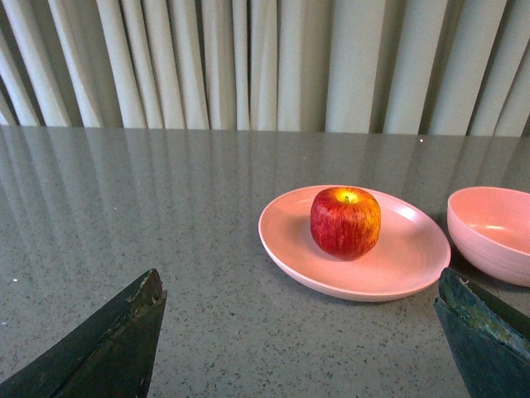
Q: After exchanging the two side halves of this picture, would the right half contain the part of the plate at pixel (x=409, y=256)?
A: No.
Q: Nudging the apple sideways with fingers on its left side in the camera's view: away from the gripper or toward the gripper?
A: Away from the gripper.
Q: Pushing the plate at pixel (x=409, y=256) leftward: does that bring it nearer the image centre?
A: Yes.
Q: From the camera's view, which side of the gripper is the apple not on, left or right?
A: Left.
